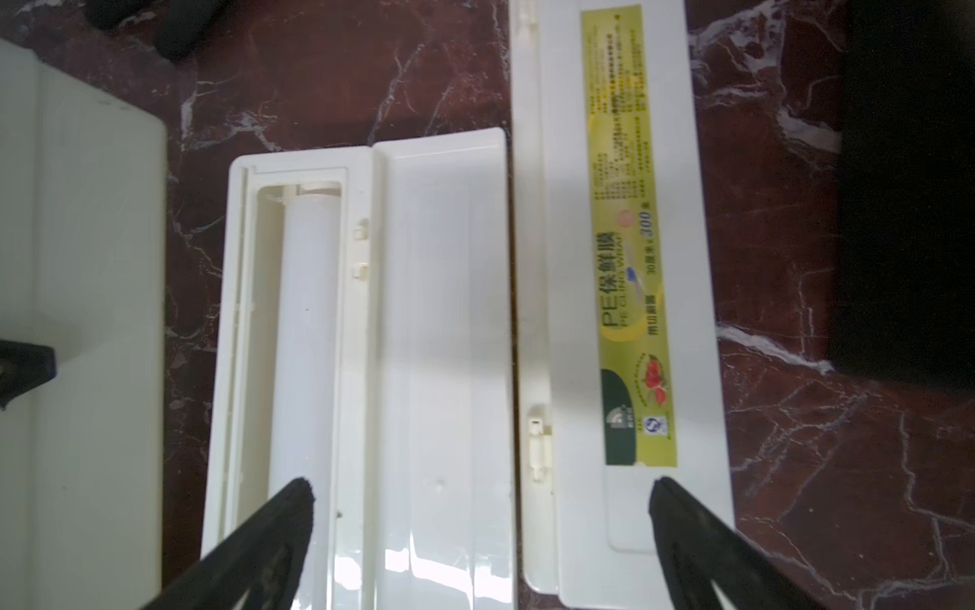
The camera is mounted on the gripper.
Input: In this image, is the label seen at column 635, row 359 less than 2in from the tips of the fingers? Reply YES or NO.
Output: NO
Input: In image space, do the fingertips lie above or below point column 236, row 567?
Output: above
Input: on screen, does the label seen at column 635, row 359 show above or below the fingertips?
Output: above
